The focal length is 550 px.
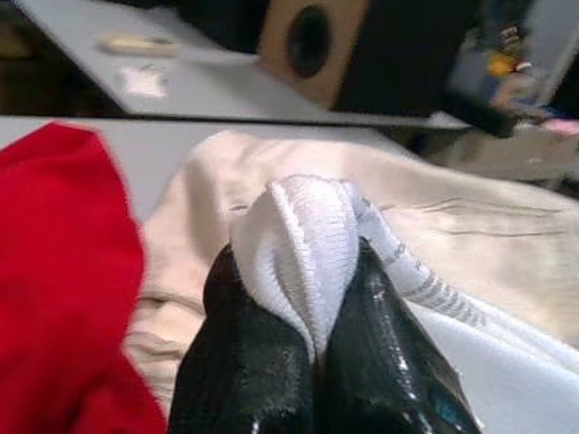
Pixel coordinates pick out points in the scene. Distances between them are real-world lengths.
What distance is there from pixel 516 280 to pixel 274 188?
27.9cm

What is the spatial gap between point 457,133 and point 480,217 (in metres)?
0.741

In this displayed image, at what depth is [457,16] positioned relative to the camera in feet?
3.076

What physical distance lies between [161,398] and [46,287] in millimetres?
67

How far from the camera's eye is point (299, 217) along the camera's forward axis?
70 mm

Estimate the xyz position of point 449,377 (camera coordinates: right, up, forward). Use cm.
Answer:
(1.9, -1.9, 6.6)

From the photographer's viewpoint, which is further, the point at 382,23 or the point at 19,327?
the point at 382,23

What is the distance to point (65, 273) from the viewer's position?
0.699 ft

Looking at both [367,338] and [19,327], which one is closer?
[367,338]

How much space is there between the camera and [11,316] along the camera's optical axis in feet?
0.602

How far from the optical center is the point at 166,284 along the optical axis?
30.9 centimetres

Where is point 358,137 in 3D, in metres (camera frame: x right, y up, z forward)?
(0.101, 0.118, 0.821)

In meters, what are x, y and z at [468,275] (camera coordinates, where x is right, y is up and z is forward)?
(0.100, -0.033, 0.314)

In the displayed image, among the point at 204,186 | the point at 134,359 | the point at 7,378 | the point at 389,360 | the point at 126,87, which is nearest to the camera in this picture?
the point at 389,360

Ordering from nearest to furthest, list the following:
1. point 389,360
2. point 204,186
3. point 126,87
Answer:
point 389,360 → point 204,186 → point 126,87

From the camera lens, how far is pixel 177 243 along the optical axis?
1.182 feet

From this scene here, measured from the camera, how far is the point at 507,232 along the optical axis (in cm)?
35.8

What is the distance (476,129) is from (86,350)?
3.302ft

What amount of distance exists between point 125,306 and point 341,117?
68.7cm

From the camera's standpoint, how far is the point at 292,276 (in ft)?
0.221

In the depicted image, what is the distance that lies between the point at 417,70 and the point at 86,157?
0.769 m

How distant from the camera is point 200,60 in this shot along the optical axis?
3.046 feet
